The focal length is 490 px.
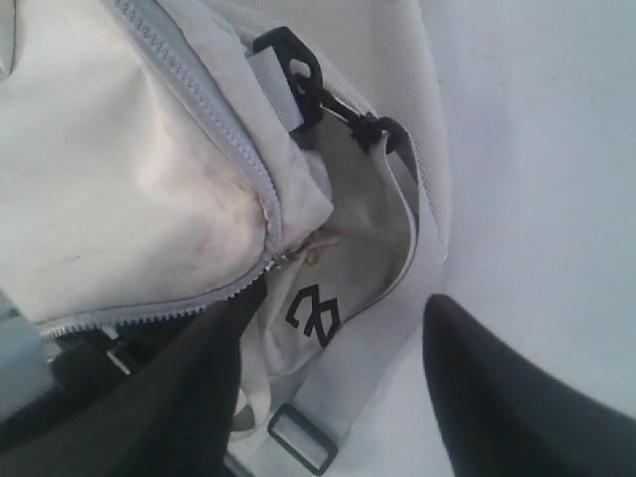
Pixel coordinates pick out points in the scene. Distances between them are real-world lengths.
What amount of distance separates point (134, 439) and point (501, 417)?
0.052 m

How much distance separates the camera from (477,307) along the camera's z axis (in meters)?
0.284

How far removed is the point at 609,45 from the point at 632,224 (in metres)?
0.092

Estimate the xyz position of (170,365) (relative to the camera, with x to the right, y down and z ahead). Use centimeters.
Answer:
(-2.6, 2.7, 8.9)

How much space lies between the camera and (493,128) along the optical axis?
27.4cm

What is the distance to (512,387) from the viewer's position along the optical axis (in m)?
0.078

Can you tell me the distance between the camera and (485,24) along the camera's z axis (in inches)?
10.83

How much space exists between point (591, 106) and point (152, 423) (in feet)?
0.868

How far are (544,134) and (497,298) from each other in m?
0.094

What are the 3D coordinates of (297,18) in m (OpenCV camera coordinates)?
(-0.010, -0.109, 0.270)

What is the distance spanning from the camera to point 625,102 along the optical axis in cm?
25.0

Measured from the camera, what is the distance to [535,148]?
26.9cm

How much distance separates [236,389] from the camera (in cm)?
11.7

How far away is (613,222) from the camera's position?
0.837 feet

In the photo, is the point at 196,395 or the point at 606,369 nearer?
the point at 196,395

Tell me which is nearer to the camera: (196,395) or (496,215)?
(196,395)

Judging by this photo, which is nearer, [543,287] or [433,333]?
[433,333]

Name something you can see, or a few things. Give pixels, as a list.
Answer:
- black clip (293, 64)
